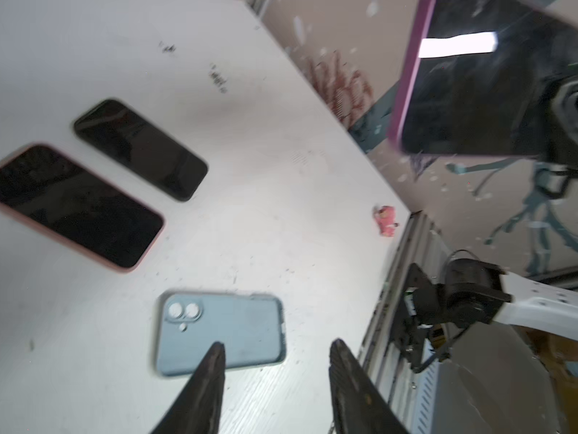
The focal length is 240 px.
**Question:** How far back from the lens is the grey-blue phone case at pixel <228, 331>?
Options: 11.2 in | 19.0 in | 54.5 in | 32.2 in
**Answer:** 11.2 in

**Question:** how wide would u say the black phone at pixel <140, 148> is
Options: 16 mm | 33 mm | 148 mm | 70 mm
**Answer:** 70 mm

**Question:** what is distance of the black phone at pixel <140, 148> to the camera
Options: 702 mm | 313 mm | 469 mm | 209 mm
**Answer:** 313 mm

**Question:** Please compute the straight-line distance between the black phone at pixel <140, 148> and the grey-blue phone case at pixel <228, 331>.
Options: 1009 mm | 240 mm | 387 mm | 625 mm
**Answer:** 240 mm

